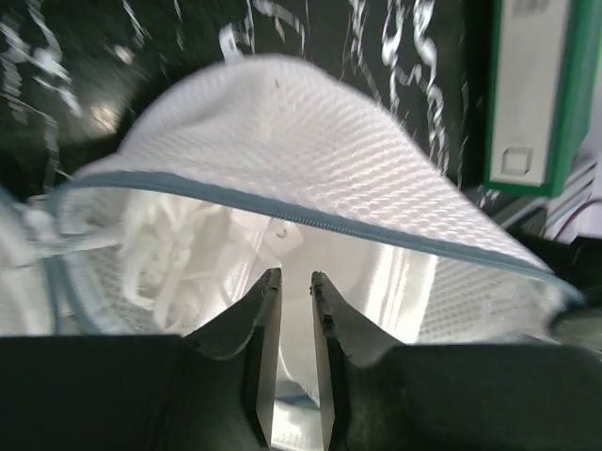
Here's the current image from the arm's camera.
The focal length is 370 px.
- Along the viewing direction, how far away is the point at (x=79, y=302)?
[a] 3.3 cm [b] 7.0 cm [c] 14.5 cm
- [c] 14.5 cm
- If I'm looking through this camera, how far away is the point at (x=114, y=129)?
[a] 17.6 cm [b] 36.7 cm [c] 76.6 cm [d] 159.8 cm
- [a] 17.6 cm
- Tell me how far into the scene the point at (x=226, y=101) sits, measured from the camera.
[a] 7.9 cm [b] 15.1 cm [c] 28.7 cm [d] 4.2 cm
- [b] 15.1 cm
